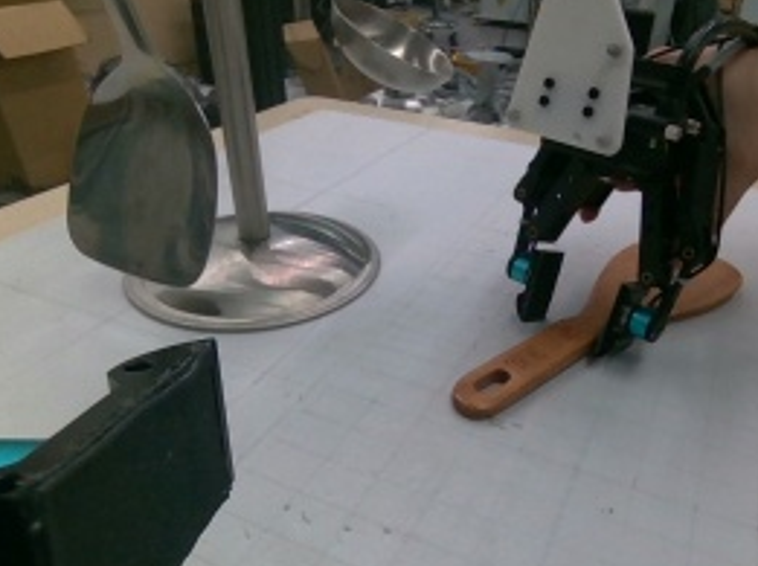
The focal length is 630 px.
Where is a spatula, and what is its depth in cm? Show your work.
Location: (140, 201)
Opposite edges: (81, 125), (211, 143)
Size in pixels = √((211 − 81)² + (143 − 125)²) = 131 px
Real size ≈ 6.1 cm
Distance = focal length × real size / size in pixels = 630 × 6.1 / 131 = 29.3 cm
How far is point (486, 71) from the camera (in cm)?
247.7
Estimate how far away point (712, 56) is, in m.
0.28
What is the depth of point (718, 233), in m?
0.30
